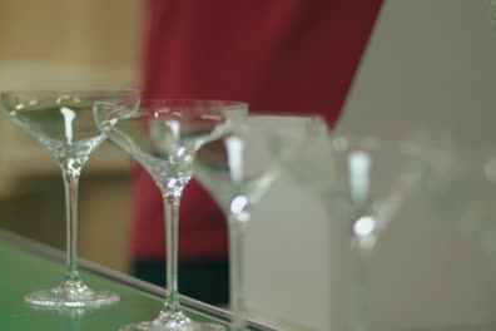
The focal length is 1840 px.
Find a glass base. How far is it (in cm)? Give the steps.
Pixel: (72, 296)
Edge pixels: (24, 297), (118, 296)
Span in pixels = sqrt((118 - 24)**2 + (297 - 296)**2) = 94 px
True span ~ 7.4 cm
Depth = focal length * true span / span in pixels = 1840 * 7.4 / 94 = 144.9 cm
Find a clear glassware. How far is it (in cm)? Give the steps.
Pixel: (72, 156)
Edge pixels: (64, 90), (74, 306)
Span in pixels = sqrt((74 - 64)**2 + (306 - 90)**2) = 216 px
True span ~ 16.4 cm
Depth = focal length * true span / span in pixels = 1840 * 16.4 / 216 = 139.7 cm
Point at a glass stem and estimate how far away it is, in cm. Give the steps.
Pixel: (72, 213)
Edge pixels: (72, 159), (72, 280)
Span in pixels = 280 - 159 = 121 px
True span ~ 9.4 cm
Depth = focal length * true span / span in pixels = 1840 * 9.4 / 121 = 142.9 cm
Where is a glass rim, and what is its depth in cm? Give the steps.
Pixel: (73, 92)
Edge pixels: (0, 93), (140, 92)
Span in pixels = sqrt((140 - 0)**2 + (93 - 92)**2) = 140 px
True span ~ 10.6 cm
Depth = focal length * true span / span in pixels = 1840 * 10.6 / 140 = 139.3 cm
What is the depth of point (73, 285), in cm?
146.3
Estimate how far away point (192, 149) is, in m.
1.247
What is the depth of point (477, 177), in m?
1.081
